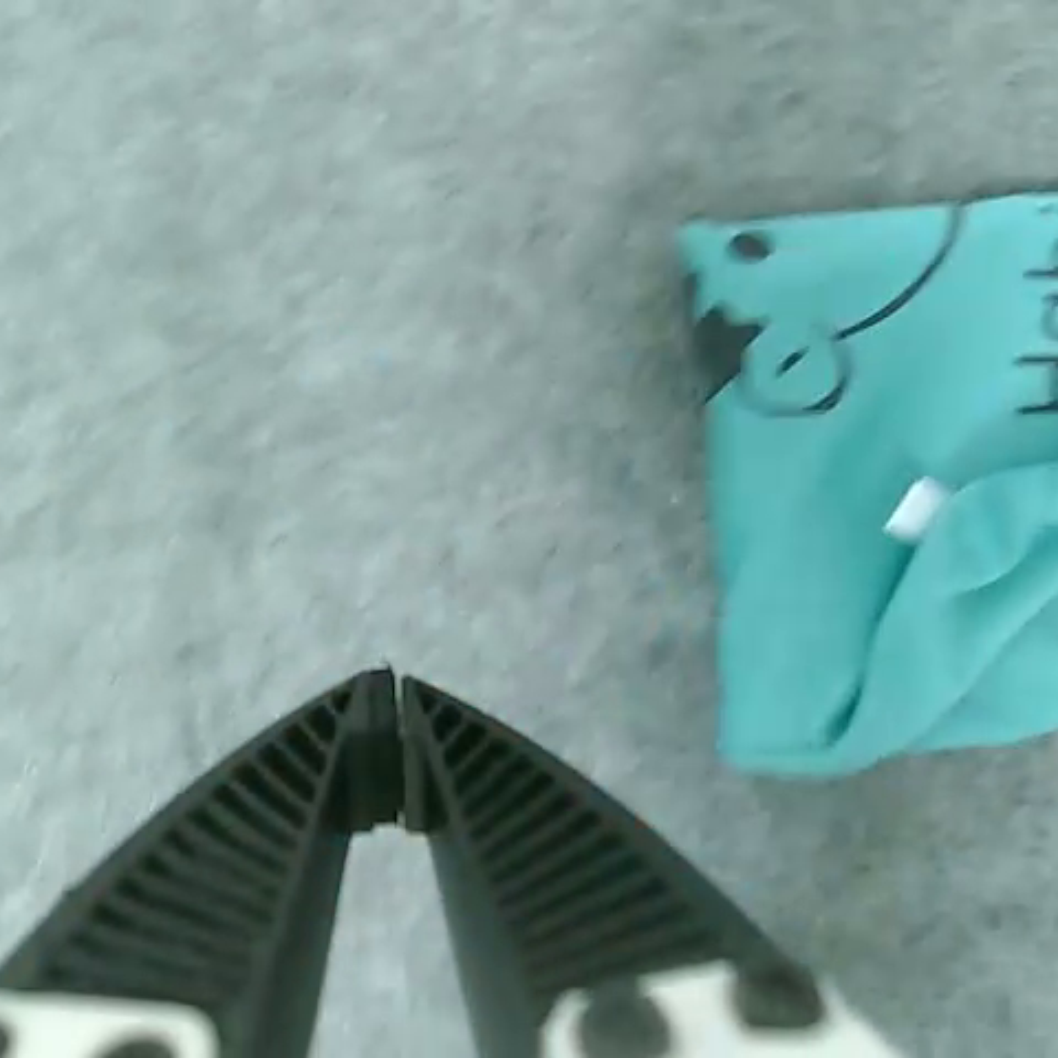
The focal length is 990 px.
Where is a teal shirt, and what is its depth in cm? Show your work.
Pixel: (933, 488)
Opposite edges: (921, 207), (964, 743)
Size in pixels = √((964 - 921)² + (743 - 207)²) = 538 px
Actual size ≈ 13.4 cm
Distance = focal length · actual size / size in pixels = 990 · 13.4 / 538 = 24.7 cm
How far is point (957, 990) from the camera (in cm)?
27.1
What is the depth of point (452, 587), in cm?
28.1
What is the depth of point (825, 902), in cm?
27.4
